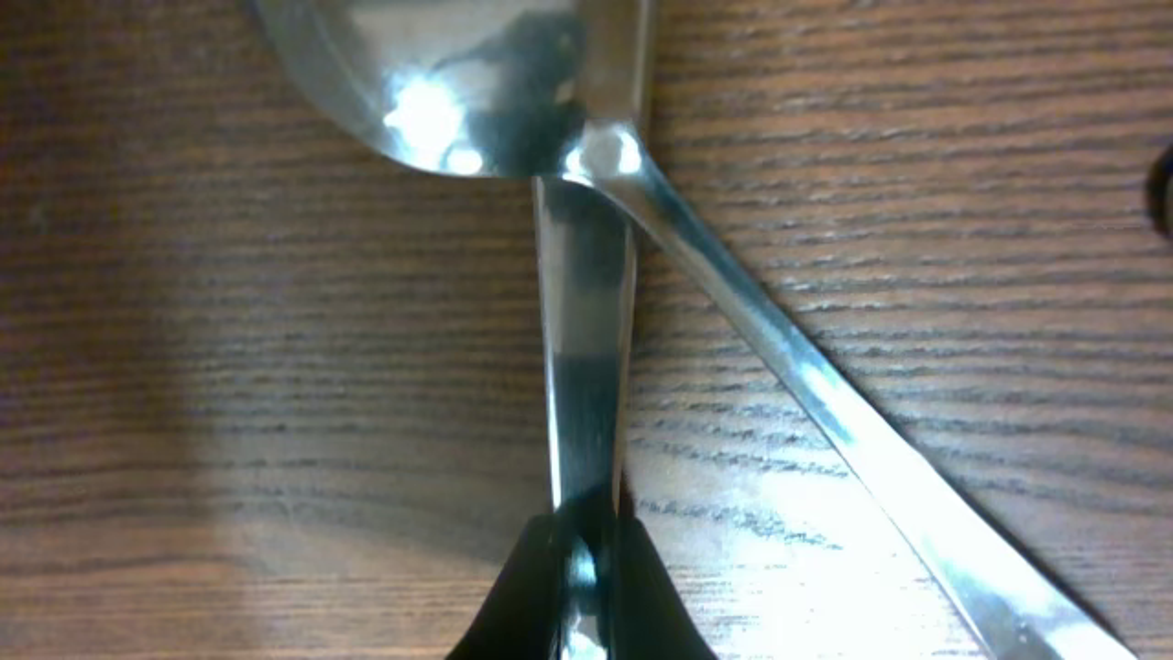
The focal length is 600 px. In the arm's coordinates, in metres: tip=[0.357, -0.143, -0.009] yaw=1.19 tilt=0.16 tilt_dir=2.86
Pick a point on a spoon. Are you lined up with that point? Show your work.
Spoon: at (473, 85)
Going straight down, the gripper lands at: (579, 546)
Gap right in the image ≈ -0.013 m
Gap up in the image ≈ 0.068 m
Image right, in the arm's axes = (cos(yaw), sin(yaw)) = (cos(1.19), sin(1.19)) = (0.372, 0.928)
Image up, in the arm's axes = (-sin(yaw), cos(yaw)) = (-0.928, 0.372)
Move = gap right × image right + gap up × image up = -0.013 × (0.372, 0.928) + 0.068 × (-0.928, 0.372) = (-0.068, 0.013) m
Goal = tip + move = (0.357, -0.143) + (-0.068, 0.013) = (0.289, -0.130) m
Length of the move = √((-0.068)² + 0.013²) = 0.069 m
Lined up (within 0.02 m)? 0.069 ≥ 0.02, so no
